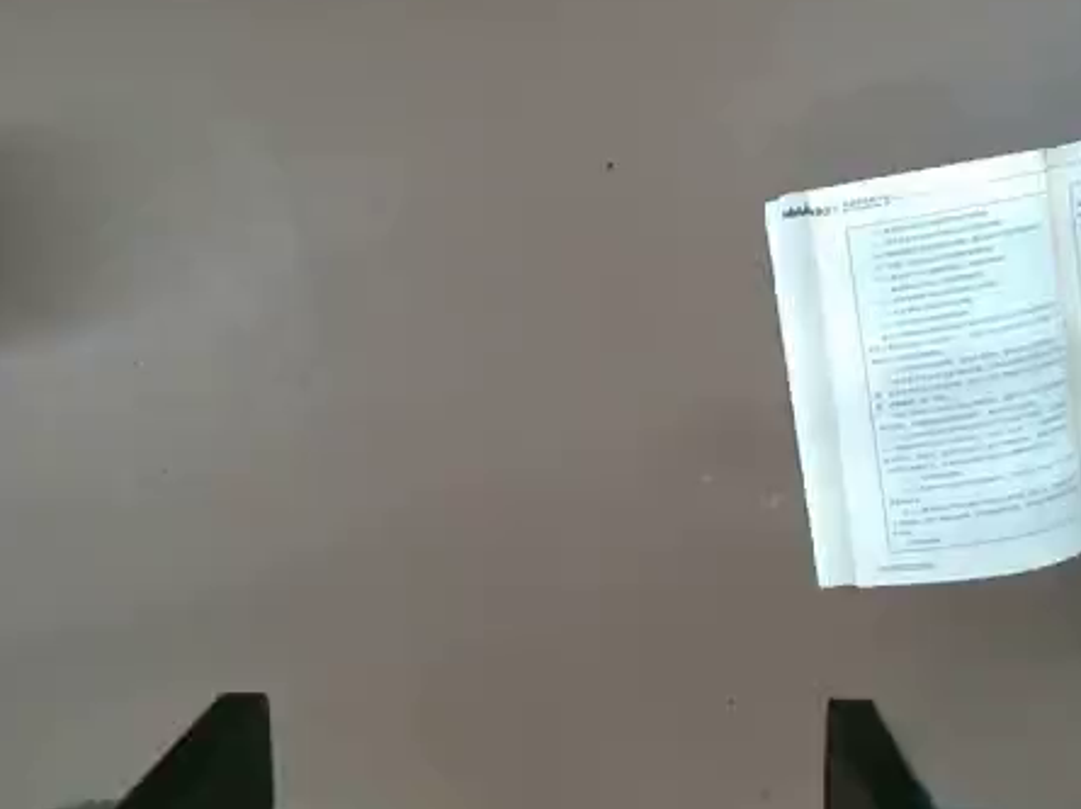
Does the width of the printed page at (926, 348) exceed 40 cm? True or false? Answer: false
What would the printed page at (926, 348) measure tip to tip? Give it in cm. Answer: about 23.6 cm
Depth of the printed page at (926, 348) from the viewer? Give it in cm. Answer: about 52.9 cm
